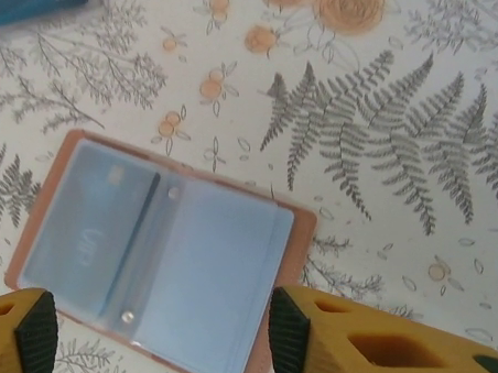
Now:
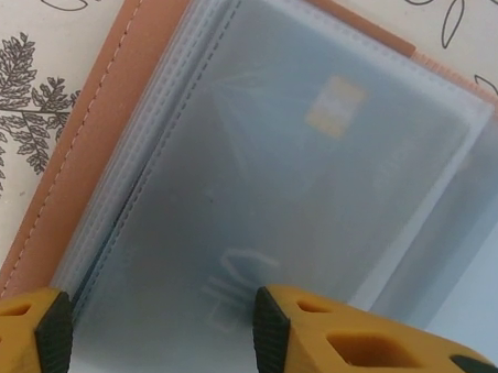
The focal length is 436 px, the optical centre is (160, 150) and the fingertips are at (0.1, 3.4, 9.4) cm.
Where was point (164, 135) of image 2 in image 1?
[62, 194]
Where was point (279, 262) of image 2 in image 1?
[102, 233]
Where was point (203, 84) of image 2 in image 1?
[74, 174]
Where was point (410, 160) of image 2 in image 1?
[144, 190]
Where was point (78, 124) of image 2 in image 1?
[41, 196]
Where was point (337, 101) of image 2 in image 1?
[116, 173]
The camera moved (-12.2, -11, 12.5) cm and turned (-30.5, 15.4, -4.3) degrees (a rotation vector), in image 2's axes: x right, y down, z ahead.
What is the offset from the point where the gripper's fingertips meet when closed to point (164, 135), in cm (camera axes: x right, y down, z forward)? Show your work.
In image 1: (62, 194)
Lens distortion: small
Without the rotation = (62, 194) rotated by (30.5, -15.4, 4.3) degrees = (-88, -77)
Disparity in x = -88 - 164 = -252 px
Pixels from centre = -88 - 160 = -248 px
Depth = (focal length * move right - pixels from centre * move ahead) / disparity = (436 * (-12.2) - (-248) * 12.5) / (-252) = (-5319.2 - (-3100)) / (-252) = -2219.2 / (-252) = 8.8 cm
Right of the camera = (x - centre x) * depth / focal length = (164 - 160) * 8.8 / 436 = 0.1 cm
Down from the camera = (y - centre y) * depth / focal length = (135 - 150) * 8.8 / 436 = -0.3 cm
Offset = (right, down, depth) - fingertips = (0.1, -0.3, 8.8) - (0.1, 3.4, 9.4) = (0.0, -3.7, -0.6) cm
Between the fingers? no
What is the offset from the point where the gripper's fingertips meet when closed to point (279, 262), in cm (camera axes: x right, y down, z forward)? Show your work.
In image 1: (102, 233)
Lens distortion: small
Without the rotation = (102, 233) rotated by (30.5, -15.4, 4.3) degrees = (-31, -21)
Disparity in x = -31 - 279 = -310 px
Pixels from centre = -31 - 160 = -191 px
Depth = (focal length * move right - pixels from centre * move ahead) / disparity = (436 * (-12.2) - (-191) * 12.5) / (-310) = (-5319.2 - (-2387.5)) / (-310) = -2931.7 / (-310) = 9.5 cm
Right of the camera = (x - centre x) * depth / focal length = (279 - 160) * 9.5 / 436 = 2.6 cm
Down from the camera = (y - centre y) * depth / focal length = (262 - 150) * 9.5 / 436 = 2.4 cm
Offset = (right, down, depth) - fingertips = (2.6, 2.4, 9.5) - (0.1, 3.4, 9.4) = (2.5, -1.0, 0.1) cm
Between the fingers? maybe
